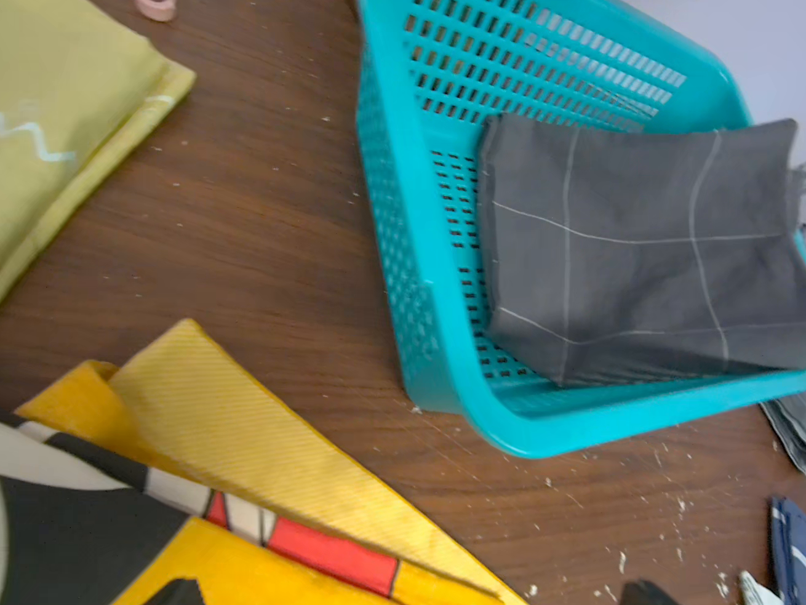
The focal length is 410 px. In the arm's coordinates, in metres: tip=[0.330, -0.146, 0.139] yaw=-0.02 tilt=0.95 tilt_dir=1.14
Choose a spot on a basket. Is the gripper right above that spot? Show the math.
Basket: pixel (493, 34)
Spot straight below the gripper: (292, 538)
Gap right in the image ≈ 0.084 m
Gap up in the image ≈ 0.276 m
Image right, in the arm's axes = (cos(yaw), sin(yaw)) = (cos(-0.02), sin(-0.02)) = (1.000, -0.020)
Image up, in the arm's axes = (-sin(yaw), cos(yaw)) = (0.020, 1.000)
Move = gap right × image right + gap up × image up = 0.084 × (1.000, -0.020) + 0.276 × (0.020, 1.000) = (0.090, 0.274) m
Target = tip + move = (0.330, -0.146) + (0.090, 0.274) = (0.420, 0.128) m
Distance to move = √(0.090² + 0.274²) = 0.288 m
Lined up (within 0.02 m)? 0.288 ≥ 0.02, so no
